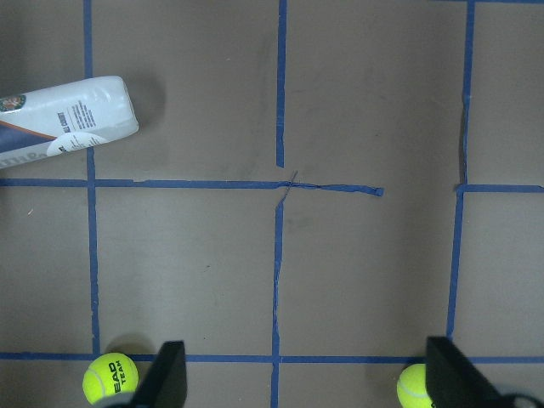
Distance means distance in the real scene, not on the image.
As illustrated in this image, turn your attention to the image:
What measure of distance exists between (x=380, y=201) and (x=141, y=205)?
12.20 inches

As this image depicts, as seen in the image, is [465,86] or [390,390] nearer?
[465,86]

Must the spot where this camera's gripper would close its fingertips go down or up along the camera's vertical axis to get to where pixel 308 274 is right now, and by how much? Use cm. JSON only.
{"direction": "down", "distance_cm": 3.3}

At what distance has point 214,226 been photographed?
51.5 centimetres

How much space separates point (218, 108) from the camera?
0.500 meters

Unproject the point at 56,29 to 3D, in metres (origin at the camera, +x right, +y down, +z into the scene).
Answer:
(-0.270, -0.220, 0.490)

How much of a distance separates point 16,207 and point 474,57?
2.025 feet

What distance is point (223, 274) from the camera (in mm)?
521

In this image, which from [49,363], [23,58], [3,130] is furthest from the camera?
[49,363]

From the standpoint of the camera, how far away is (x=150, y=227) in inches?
20.23

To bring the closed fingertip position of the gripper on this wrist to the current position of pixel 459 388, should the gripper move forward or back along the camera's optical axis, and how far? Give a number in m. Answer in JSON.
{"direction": "back", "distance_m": 0.042}

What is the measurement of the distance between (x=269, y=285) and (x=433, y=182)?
0.828 feet

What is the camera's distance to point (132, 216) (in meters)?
0.512

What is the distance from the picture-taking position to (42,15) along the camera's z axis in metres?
0.488

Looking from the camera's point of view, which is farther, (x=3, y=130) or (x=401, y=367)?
(x=401, y=367)

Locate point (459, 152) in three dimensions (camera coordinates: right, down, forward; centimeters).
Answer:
(24.0, -6.8, 50.8)

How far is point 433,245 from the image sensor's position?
20.45 inches

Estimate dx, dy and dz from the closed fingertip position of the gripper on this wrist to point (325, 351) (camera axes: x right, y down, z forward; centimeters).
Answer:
(5.8, 13.9, 37.1)

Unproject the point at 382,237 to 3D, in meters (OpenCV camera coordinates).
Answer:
(0.143, 0.042, 0.518)

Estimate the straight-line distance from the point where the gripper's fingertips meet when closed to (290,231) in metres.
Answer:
0.357

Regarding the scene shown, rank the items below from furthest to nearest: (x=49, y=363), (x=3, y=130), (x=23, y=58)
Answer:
(x=49, y=363), (x=23, y=58), (x=3, y=130)

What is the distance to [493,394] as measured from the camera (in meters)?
0.110

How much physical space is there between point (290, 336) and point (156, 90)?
0.364 metres

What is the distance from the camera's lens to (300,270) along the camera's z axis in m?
0.521

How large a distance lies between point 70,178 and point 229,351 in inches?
12.13

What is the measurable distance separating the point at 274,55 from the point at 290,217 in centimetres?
20.5
